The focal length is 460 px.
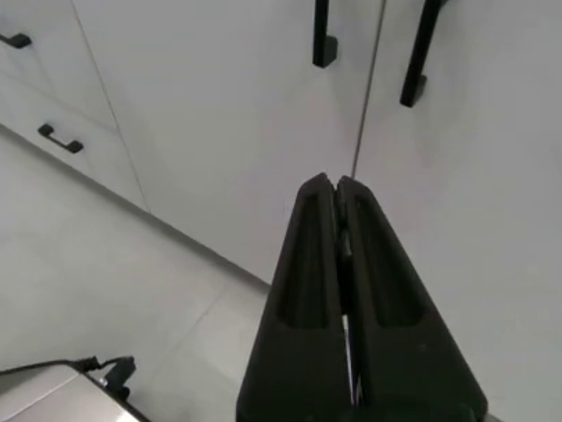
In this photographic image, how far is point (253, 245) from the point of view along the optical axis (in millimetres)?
709

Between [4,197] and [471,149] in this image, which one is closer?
[471,149]

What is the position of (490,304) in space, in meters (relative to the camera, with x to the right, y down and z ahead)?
(0.215, 0.097, 0.454)

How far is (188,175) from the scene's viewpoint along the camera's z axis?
0.683 meters

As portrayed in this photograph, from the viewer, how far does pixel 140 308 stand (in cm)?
85.7

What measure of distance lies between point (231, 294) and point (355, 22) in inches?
24.42

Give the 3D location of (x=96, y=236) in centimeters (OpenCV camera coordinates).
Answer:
(-37.9, 5.3, 94.3)

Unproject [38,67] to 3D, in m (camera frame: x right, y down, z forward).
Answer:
(-0.385, -0.228, 0.725)

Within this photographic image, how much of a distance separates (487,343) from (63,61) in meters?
0.685

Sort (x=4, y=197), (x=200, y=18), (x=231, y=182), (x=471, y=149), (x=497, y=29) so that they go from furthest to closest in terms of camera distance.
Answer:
(x=4, y=197)
(x=231, y=182)
(x=200, y=18)
(x=471, y=149)
(x=497, y=29)

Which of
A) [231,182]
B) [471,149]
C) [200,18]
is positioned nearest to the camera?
[471,149]

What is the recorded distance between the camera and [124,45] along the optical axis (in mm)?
550

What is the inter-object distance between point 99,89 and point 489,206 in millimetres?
558

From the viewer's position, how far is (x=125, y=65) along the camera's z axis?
1.902 feet

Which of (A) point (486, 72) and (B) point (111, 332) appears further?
(B) point (111, 332)

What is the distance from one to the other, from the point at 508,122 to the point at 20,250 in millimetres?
940

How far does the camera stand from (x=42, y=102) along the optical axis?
2.660 feet

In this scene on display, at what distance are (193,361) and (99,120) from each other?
436 mm

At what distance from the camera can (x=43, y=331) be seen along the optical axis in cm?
83.9

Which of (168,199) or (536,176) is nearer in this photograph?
(536,176)

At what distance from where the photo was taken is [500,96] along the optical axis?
0.987ft

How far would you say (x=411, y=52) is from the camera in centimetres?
32.0

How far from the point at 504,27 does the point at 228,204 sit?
465 mm
